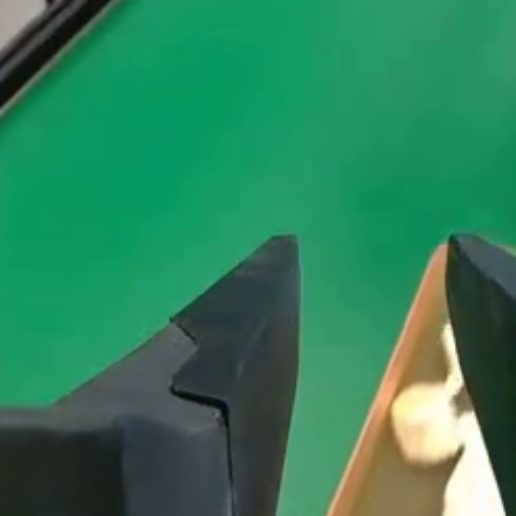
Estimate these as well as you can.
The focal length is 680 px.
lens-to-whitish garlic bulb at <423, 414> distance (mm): 310
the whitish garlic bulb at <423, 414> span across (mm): 29
